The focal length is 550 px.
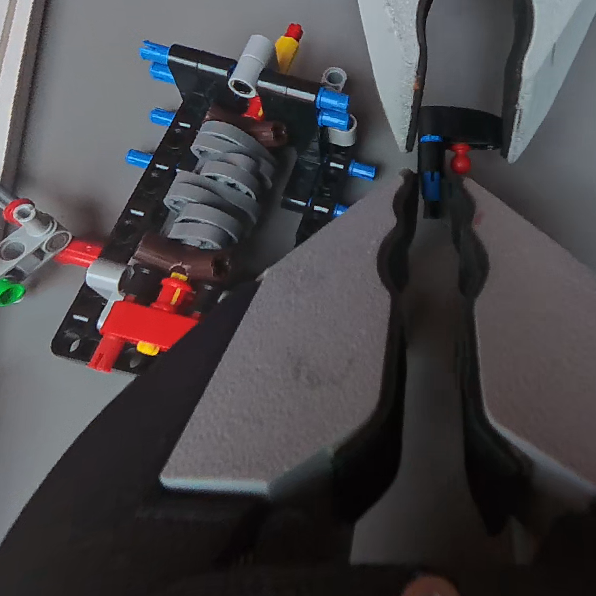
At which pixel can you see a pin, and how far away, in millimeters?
[431,185], 139 millimeters

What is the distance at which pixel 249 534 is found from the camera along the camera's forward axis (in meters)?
0.07

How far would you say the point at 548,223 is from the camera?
0.538 ft

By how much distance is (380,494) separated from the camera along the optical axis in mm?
80

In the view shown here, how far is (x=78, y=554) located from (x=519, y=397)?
0.174 ft

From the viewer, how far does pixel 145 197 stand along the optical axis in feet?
0.57

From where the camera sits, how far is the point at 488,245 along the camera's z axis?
0.10m

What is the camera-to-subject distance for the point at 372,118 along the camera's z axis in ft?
0.59

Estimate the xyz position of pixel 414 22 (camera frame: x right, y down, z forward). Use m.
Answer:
(0.029, -0.069, 0.126)

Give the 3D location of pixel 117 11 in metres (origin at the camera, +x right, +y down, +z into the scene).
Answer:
(-0.060, -0.101, 0.202)

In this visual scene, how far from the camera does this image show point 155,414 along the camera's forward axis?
8.2cm

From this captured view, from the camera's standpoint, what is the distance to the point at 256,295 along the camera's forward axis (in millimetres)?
97
